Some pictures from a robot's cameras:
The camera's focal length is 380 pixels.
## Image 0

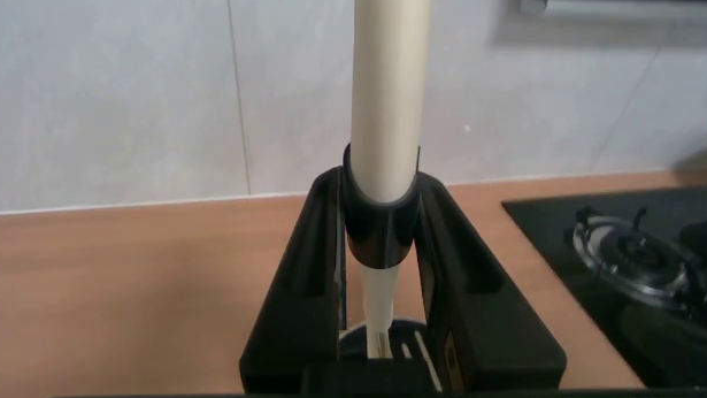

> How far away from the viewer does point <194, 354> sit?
approx. 0.451 metres
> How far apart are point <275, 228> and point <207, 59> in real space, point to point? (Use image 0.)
approx. 0.288 metres
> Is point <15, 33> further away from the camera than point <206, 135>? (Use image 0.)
no
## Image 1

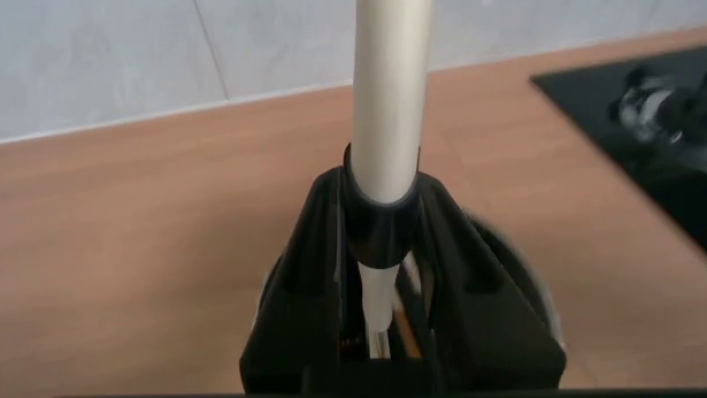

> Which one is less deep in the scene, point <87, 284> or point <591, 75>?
point <87, 284>
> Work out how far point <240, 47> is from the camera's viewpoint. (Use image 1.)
approx. 0.549 metres
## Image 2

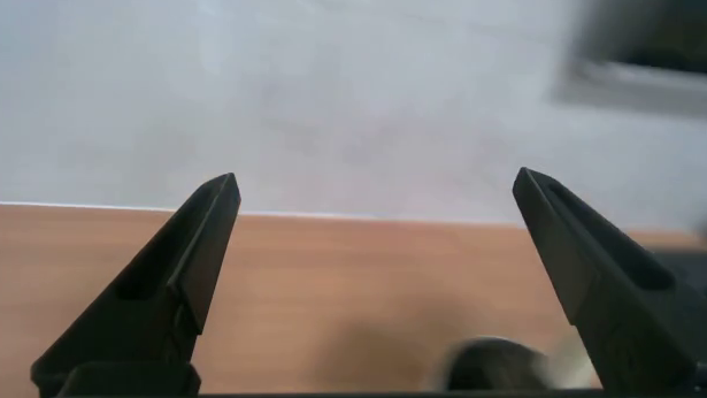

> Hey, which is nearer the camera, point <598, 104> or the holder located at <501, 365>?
the holder located at <501, 365>
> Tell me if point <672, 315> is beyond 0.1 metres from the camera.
no
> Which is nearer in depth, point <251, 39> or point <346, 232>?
point <251, 39>
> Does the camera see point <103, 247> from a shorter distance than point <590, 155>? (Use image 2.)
yes
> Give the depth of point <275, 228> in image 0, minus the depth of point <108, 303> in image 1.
0.278 metres
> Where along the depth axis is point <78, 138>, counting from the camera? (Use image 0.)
approx. 0.567 metres
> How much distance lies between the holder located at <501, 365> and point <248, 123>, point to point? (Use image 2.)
approx. 0.504 metres
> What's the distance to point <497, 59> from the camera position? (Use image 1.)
approx. 0.653 metres
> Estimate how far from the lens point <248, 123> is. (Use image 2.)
approx. 0.619 metres
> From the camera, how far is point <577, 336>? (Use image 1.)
approx. 0.352 metres
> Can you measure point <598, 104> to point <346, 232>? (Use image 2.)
approx. 0.544 metres
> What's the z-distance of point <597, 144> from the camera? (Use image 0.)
approx. 0.840 metres
